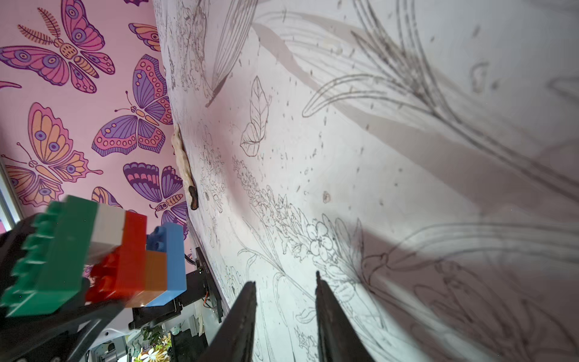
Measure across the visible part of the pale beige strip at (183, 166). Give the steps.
True size: about 19.9 cm
Endpoints: (174, 132), (196, 209)
Size in pixels = sqrt((196 - 174)^2 + (209 - 132)^2) = 80 px
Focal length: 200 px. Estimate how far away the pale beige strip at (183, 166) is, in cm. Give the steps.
Depth = focal length * true size / size in pixels = 200 * 19.9 / 80 = 49.7 cm
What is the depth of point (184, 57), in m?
0.326
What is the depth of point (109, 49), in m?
0.537
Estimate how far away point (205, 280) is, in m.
0.479
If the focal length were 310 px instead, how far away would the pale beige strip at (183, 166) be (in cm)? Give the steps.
Depth = focal length * true size / size in pixels = 310 * 19.9 / 80 = 77.1 cm
